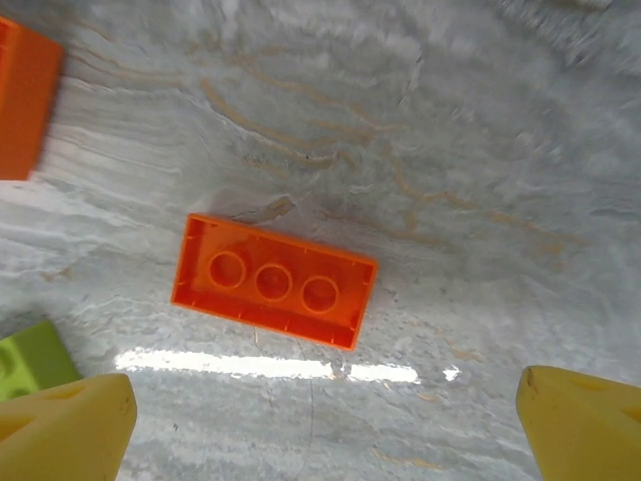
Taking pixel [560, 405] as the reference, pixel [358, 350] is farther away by seven centimetres.
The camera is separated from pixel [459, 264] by fourteen centimetres.
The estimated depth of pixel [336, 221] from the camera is fourteen centimetres.
